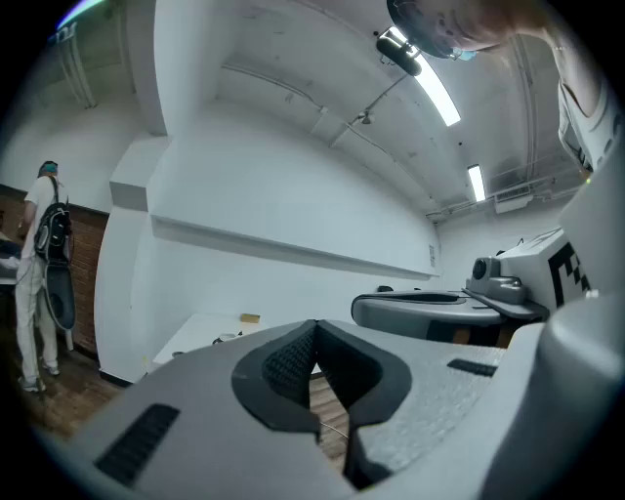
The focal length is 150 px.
- Let me check the distance from the table at pixel (200, 330) to the point at (434, 269). Use m.
- About 4.57 m
- Let me check the distance from the point at (262, 116) to the point at (445, 281). Use m.
- About 5.43 m
- Let me check the distance from the point at (308, 135) to the point at (361, 165). Use m.
- About 1.04 m
